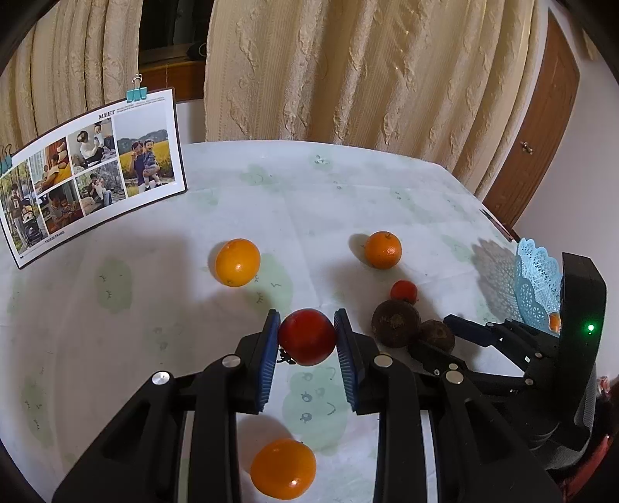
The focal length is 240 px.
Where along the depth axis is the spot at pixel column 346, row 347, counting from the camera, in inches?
Approximately 3 in.
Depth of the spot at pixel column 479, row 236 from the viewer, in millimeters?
Approximately 333 mm.
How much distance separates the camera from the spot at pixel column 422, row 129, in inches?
Approximately 27 in.
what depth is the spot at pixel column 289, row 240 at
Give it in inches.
Approximately 10 in.
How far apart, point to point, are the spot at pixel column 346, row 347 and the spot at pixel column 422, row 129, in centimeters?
Approximately 85 cm.
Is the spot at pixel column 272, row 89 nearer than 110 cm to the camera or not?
Yep.
